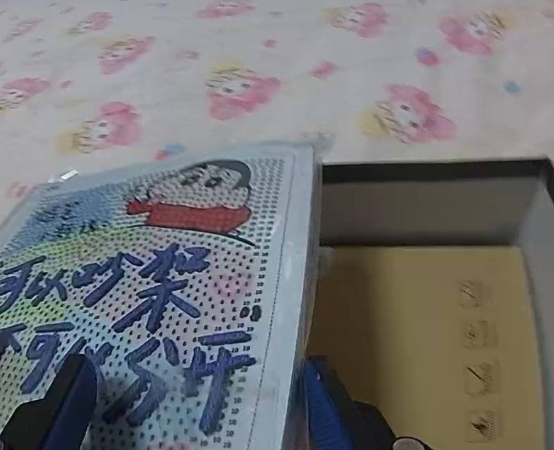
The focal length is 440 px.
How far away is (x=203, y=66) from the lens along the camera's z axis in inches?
19.11

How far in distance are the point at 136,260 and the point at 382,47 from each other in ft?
1.38

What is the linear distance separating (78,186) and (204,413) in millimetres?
149

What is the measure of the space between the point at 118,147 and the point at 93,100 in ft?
0.35

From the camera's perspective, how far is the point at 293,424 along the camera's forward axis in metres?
0.11

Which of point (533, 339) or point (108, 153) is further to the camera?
point (108, 153)

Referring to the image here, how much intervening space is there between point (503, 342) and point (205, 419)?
0.711ft

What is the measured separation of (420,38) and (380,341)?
0.37 meters

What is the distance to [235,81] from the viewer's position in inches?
18.21

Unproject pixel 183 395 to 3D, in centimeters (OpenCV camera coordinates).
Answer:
(-2.5, 4.8, 11.4)

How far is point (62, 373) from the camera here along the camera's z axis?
96 mm

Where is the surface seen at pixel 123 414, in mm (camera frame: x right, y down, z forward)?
(-43, 55, 112)

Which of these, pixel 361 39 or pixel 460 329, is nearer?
pixel 460 329

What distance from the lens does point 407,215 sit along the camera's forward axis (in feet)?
0.88

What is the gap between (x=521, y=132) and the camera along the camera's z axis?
35.9cm

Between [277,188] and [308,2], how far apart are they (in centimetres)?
49.3

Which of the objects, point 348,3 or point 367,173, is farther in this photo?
point 348,3

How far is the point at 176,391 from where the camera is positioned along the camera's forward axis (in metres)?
0.12

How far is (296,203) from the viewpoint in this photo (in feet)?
0.53

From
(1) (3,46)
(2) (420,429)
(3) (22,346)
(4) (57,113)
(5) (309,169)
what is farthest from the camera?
(1) (3,46)

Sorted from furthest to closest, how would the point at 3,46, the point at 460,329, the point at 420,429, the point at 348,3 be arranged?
the point at 3,46
the point at 348,3
the point at 460,329
the point at 420,429

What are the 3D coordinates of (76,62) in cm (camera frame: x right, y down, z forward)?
(-27.1, -23.5, 53.8)

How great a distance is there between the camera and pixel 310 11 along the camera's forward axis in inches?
21.31
